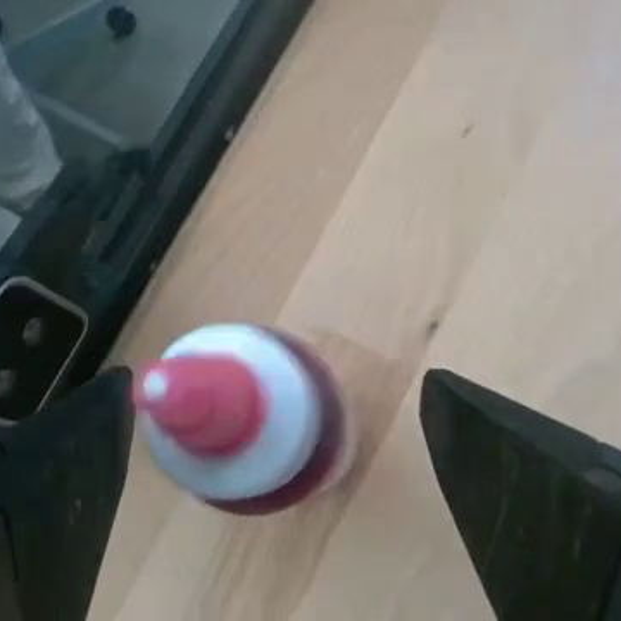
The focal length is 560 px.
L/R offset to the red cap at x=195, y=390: Left: 16 mm
